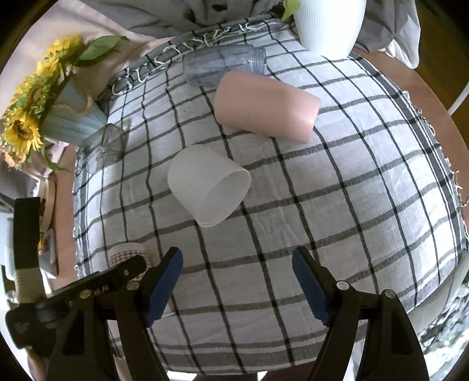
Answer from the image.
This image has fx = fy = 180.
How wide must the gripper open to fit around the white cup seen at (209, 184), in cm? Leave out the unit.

8.3

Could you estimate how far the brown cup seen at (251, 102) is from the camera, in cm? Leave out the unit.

16.0

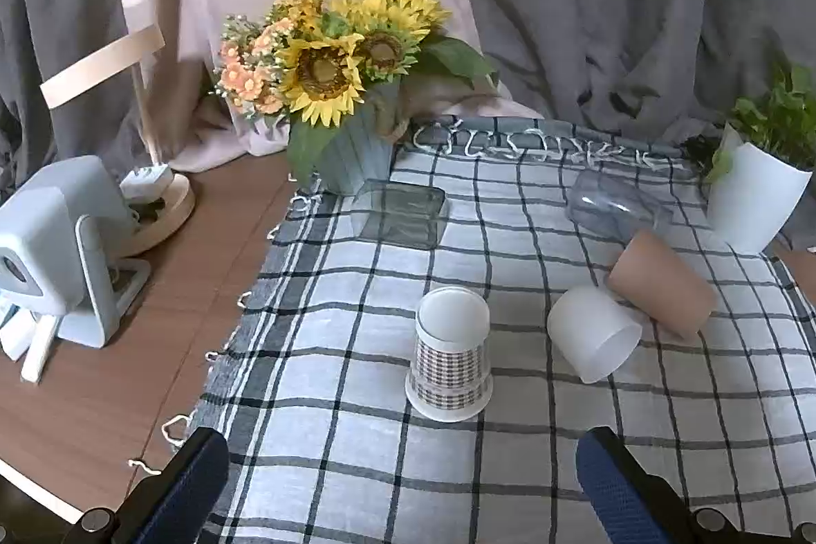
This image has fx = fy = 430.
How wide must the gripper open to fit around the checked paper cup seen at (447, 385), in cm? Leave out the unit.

5.0

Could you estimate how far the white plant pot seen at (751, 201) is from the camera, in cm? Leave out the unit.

38.7

